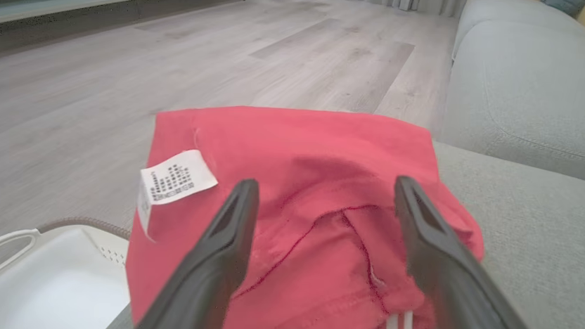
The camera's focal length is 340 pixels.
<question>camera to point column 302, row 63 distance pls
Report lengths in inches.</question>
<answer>around 67.7 inches</answer>
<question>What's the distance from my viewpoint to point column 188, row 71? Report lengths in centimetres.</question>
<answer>around 151.6 centimetres</answer>
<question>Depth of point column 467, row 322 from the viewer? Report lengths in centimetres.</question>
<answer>around 6.1 centimetres</answer>
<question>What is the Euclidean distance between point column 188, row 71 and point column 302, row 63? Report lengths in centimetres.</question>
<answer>around 54.9 centimetres</answer>
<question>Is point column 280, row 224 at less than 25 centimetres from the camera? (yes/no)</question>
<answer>yes</answer>
